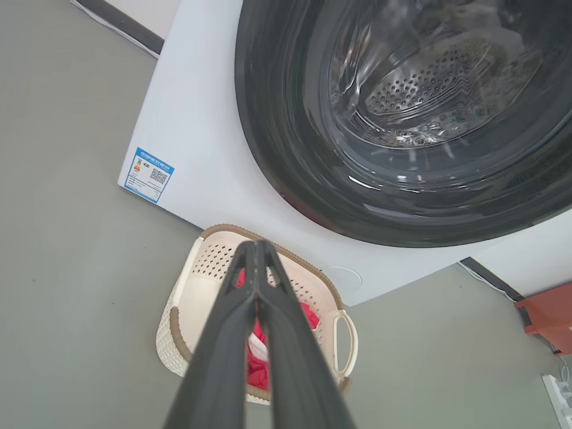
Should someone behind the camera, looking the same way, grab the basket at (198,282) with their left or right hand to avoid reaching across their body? left
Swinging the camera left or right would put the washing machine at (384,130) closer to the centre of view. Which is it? right
